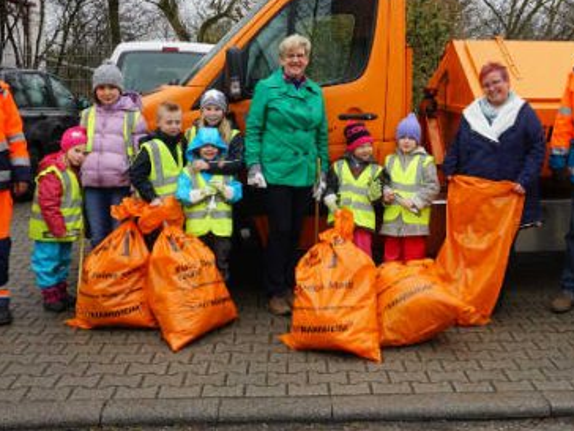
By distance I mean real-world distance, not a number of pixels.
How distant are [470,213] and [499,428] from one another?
1650 millimetres

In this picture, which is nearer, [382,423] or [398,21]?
[382,423]

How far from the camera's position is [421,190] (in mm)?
5024

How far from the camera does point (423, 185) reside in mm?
5029

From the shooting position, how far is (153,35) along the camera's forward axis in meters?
25.9

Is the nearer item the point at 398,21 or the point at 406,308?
the point at 406,308

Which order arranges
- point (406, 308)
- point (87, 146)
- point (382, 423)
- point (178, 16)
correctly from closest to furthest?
point (382, 423)
point (406, 308)
point (87, 146)
point (178, 16)

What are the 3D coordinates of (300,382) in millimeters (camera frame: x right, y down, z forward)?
(74, 850, 4051)

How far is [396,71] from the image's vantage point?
5.34m

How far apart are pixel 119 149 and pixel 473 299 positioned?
2.49 metres

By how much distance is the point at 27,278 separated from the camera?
21.2 feet

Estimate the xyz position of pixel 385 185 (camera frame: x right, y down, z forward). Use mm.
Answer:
(647, -196, 5076)

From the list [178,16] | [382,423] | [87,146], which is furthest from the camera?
[178,16]

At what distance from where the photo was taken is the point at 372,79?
17.6 ft

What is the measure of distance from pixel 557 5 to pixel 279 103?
14052mm

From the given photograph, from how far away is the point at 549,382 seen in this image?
4.01m

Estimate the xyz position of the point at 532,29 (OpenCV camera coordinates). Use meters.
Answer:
(5.67, -4.30, 17.39)

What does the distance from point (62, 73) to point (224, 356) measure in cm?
1784

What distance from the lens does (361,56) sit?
17.6ft

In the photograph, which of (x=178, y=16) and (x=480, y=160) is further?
(x=178, y=16)

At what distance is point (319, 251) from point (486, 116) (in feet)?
4.75

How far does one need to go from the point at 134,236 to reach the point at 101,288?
36 centimetres

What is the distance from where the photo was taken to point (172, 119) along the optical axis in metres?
5.01
